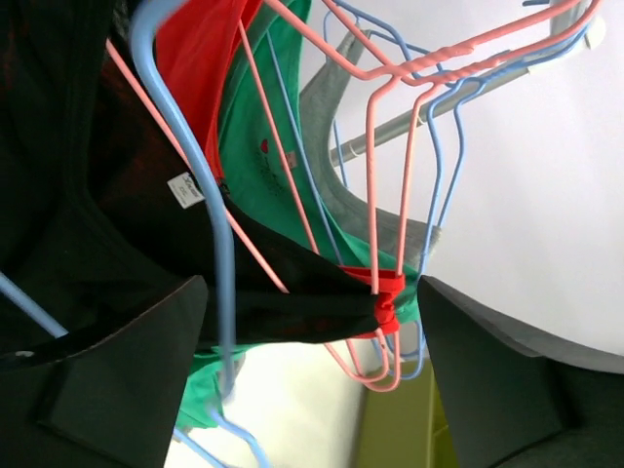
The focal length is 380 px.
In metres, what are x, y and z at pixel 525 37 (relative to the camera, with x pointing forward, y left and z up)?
(0.487, -0.272, 0.261)

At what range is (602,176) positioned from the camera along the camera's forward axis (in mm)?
590

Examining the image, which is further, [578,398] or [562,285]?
[562,285]

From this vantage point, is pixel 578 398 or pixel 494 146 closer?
pixel 578 398

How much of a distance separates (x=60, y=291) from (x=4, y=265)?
0.133ft

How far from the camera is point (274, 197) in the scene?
14.33 inches

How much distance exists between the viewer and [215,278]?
27.0cm

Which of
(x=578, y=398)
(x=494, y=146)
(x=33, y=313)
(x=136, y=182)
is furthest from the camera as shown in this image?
(x=494, y=146)

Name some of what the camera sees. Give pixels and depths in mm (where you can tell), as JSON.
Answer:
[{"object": "white label", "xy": [186, 190], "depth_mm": 248}, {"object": "blue hanger", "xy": [222, 293]}]

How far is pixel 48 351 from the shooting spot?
77 mm

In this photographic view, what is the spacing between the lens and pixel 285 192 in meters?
0.354

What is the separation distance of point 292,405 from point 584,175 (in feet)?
1.959

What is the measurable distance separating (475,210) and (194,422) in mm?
563

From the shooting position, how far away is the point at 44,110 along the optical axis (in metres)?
0.219

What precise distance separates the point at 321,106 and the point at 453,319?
34.6cm

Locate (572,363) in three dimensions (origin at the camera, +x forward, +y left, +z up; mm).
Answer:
(68, -46, -22)

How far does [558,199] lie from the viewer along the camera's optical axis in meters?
0.633

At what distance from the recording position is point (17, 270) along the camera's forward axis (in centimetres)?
26.7
